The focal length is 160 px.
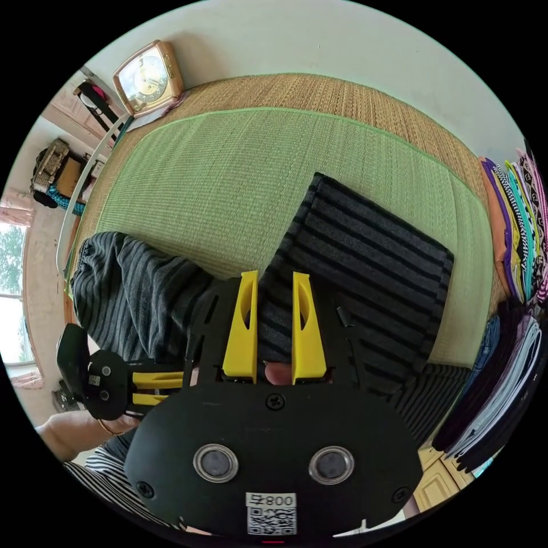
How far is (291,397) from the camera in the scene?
0.045 meters

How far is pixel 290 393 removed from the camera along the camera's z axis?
0.152 ft
